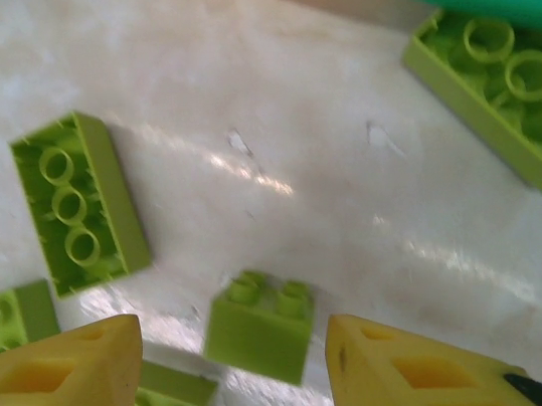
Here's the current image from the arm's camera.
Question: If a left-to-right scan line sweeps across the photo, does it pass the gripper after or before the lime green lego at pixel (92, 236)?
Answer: after

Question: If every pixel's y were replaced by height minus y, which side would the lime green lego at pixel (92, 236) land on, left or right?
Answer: left

